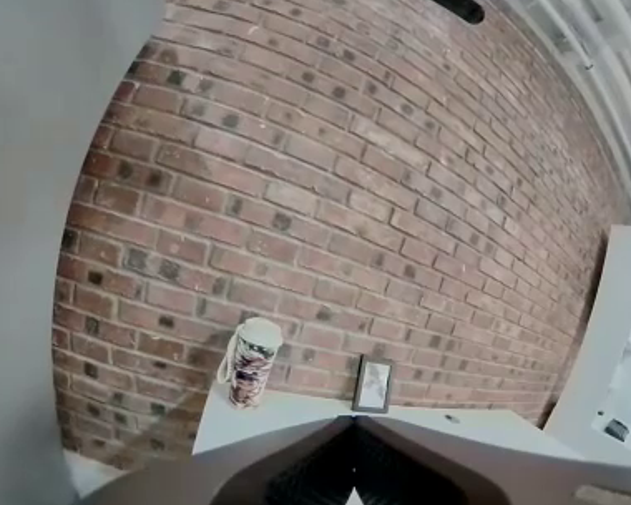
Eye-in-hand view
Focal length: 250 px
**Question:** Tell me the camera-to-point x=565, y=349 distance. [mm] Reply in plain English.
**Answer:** 902 millimetres, roughly.

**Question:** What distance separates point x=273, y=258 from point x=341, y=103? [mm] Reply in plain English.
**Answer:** 395 millimetres

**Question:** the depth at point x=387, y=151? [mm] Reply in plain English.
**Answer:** Estimated at 602 millimetres.

